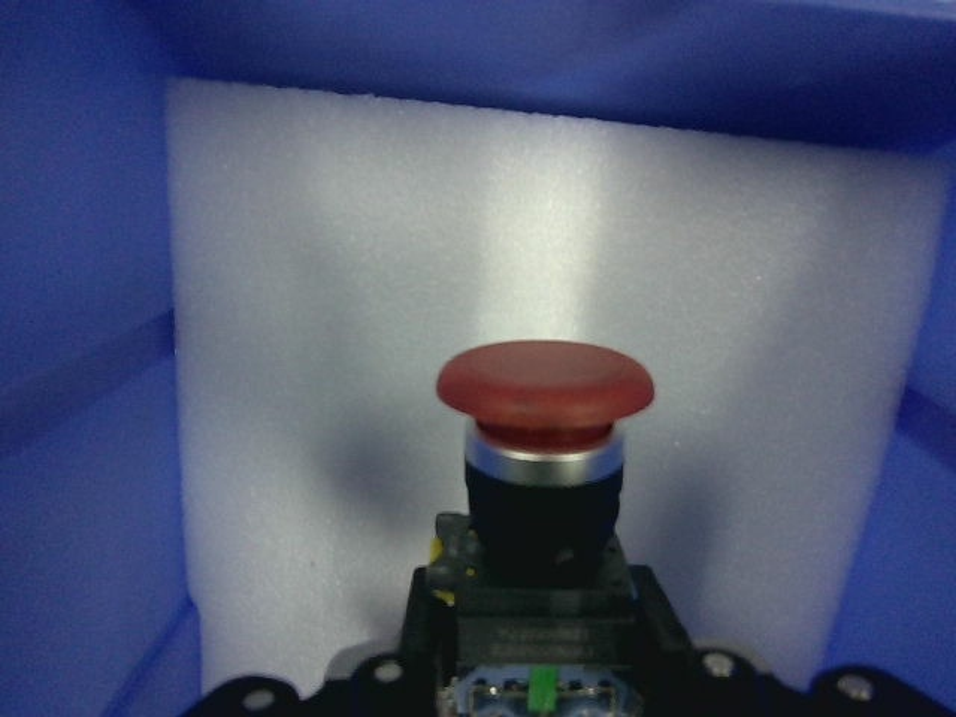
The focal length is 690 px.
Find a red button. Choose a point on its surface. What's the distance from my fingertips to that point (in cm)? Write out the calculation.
Where the fingertips would meet: at (532, 608), depth ≈ 16.0 cm
Red button: at (553, 396), depth ≈ 12.9 cm
Forward = object depth − fingertip depth = 12.9 − 16.0 = -3.1 cm
Right of the fingertips ≈ 0.2 cm
Down from the fingertips ≈ -5.1 cm
Total distance = √(forward² + right² + down²) = √((-3.1)² + 0.2² + (-5.1)²) = 6.0 cm
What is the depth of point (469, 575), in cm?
13.3
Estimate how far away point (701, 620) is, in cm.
19.9
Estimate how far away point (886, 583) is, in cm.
17.5
